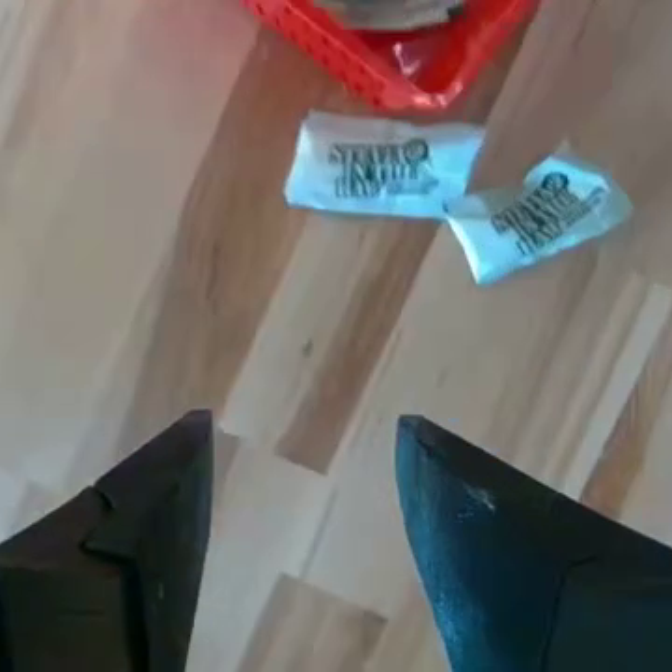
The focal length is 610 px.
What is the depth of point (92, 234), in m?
0.22
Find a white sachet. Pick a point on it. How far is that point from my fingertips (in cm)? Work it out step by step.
Where the fingertips would meet: at (314, 447), depth ≈ 11.0 cm
White sachet: at (376, 167), depth ≈ 20.6 cm
Forward = object depth - fingertip depth = 20.6 - 11.0 = 9.6 cm
Right of the fingertips ≈ 3.0 cm
Down from the fingertips ≈ -7.9 cm
Total distance = √(forward² + right² + down²) = √(9.6² + 3.0² + (-7.9)²) = 12.8 cm
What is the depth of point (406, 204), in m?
0.21
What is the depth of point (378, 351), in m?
0.22
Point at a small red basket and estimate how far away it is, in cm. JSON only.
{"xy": [389, 77], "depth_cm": 16.1}
